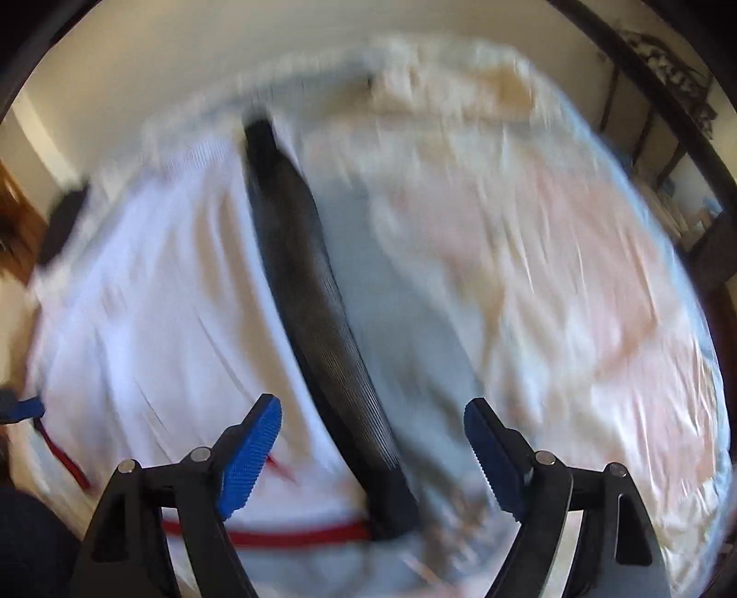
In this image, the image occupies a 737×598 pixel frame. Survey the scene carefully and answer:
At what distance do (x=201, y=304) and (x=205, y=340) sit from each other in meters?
0.05

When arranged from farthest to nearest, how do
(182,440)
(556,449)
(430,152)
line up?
1. (430,152)
2. (182,440)
3. (556,449)

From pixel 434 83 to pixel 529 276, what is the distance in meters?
0.37

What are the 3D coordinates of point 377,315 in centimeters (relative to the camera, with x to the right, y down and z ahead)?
(0.6, -0.4, 23.3)

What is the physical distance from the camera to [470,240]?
24.8cm

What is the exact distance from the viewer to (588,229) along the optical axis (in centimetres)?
22.6

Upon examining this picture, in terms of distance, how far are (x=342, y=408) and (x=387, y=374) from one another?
4.3 cm

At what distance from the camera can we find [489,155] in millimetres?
282

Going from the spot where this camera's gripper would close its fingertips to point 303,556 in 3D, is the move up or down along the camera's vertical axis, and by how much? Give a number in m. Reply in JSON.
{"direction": "down", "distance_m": 0.150}

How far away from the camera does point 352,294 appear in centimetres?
24.7

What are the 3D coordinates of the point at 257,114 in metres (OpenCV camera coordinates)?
(-0.229, -0.416, 0.419)

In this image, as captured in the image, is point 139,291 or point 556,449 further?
point 139,291

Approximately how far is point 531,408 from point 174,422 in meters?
0.32

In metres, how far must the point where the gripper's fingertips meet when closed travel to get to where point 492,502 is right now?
0.13

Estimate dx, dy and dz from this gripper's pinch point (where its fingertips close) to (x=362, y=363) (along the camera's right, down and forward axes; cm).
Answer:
(-0.8, -0.3, 8.9)

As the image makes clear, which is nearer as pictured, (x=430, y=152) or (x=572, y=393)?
(x=572, y=393)

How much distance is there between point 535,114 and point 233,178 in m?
0.48

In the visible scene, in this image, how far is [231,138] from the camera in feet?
1.44

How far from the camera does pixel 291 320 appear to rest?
0.801ft

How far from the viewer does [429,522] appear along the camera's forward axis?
16.0 centimetres

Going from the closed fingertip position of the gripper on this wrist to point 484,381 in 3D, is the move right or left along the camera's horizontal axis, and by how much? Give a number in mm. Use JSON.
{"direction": "right", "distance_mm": 83}

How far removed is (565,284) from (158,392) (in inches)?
16.87

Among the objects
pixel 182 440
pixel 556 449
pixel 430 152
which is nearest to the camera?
pixel 556 449

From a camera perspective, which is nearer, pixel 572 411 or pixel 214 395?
pixel 572 411

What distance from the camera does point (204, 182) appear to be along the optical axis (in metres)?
0.40

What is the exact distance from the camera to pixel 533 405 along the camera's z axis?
0.18 m

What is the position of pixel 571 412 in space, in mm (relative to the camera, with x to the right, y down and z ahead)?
(154, 71, 167)
